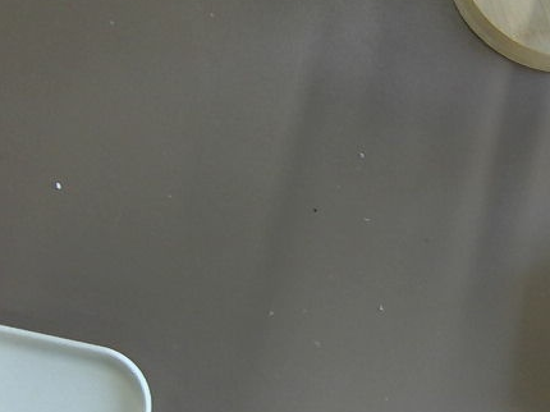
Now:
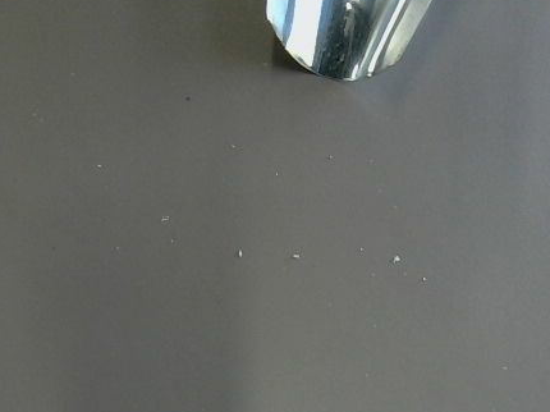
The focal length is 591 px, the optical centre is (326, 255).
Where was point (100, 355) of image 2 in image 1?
out of view
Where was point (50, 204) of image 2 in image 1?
out of view
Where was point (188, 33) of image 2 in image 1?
[490, 385]
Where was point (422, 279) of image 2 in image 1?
out of view
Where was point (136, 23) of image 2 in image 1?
[449, 367]
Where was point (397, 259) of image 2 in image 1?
out of view
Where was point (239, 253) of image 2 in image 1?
out of view
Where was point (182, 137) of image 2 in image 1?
out of view
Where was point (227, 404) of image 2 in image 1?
out of view
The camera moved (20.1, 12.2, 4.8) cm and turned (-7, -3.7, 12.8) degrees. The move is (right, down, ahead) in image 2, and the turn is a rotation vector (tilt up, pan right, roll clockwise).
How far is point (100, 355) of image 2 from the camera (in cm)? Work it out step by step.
In image 1: out of view, so can't triangulate
Depth ≈ 31.0 cm
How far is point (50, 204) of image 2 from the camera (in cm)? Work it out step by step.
In image 1: out of view, so can't triangulate
Depth ≈ 30.6 cm
